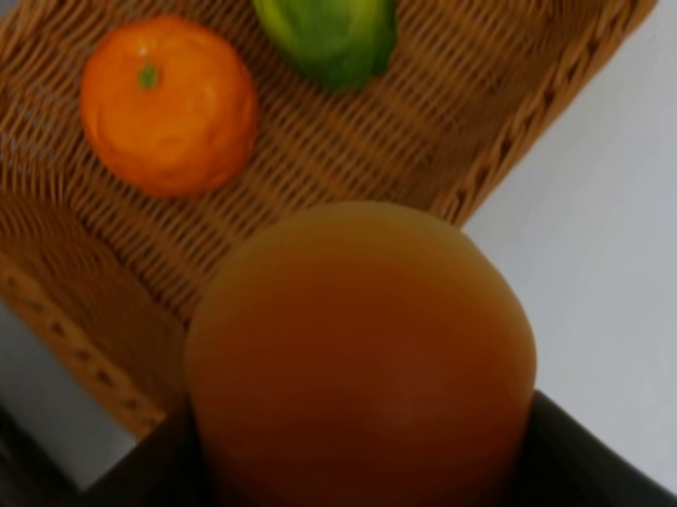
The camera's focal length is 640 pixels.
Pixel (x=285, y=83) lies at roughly 28.3 centimeters from the camera.
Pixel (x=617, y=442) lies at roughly 25.6 centimeters from the camera.
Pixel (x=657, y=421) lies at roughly 25.6 centimeters from the camera.
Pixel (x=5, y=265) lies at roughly 21.9 centimeters from the camera.
